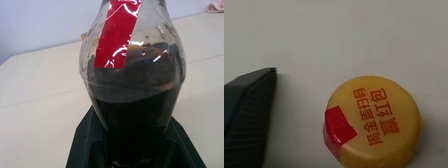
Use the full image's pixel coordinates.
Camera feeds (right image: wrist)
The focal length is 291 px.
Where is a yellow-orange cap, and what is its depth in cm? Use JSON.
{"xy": [374, 125], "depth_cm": 8.7}
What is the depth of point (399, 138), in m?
0.09
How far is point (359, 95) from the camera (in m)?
0.09
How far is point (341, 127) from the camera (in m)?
0.09
